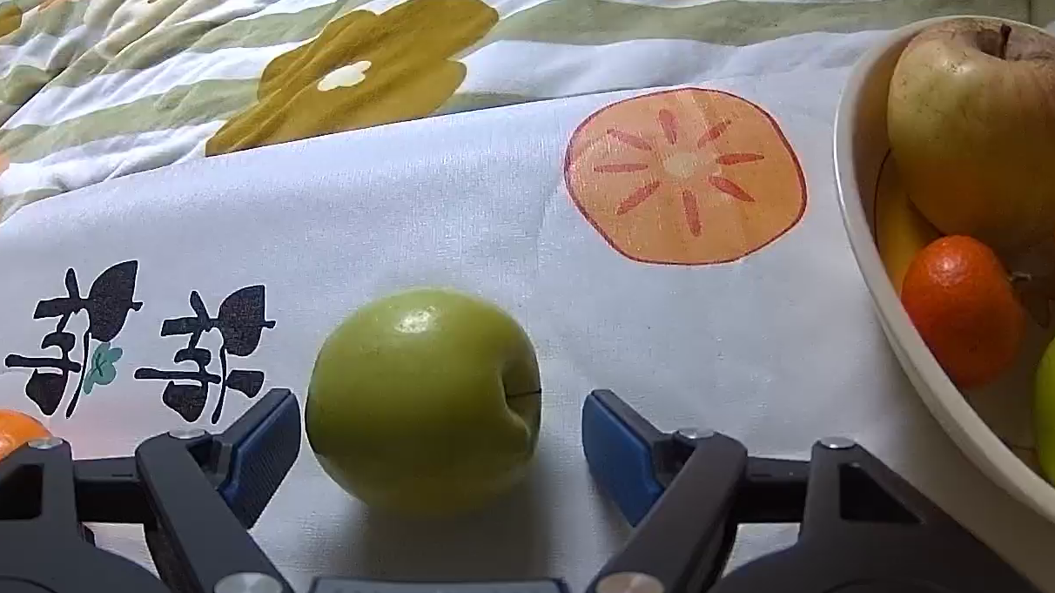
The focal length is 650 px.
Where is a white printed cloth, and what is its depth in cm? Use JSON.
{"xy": [428, 201], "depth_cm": 22.3}
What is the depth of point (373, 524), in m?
0.157
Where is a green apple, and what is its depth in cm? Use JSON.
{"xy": [424, 399], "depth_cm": 11.4}
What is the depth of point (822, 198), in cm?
18.3
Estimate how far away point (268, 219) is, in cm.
23.8
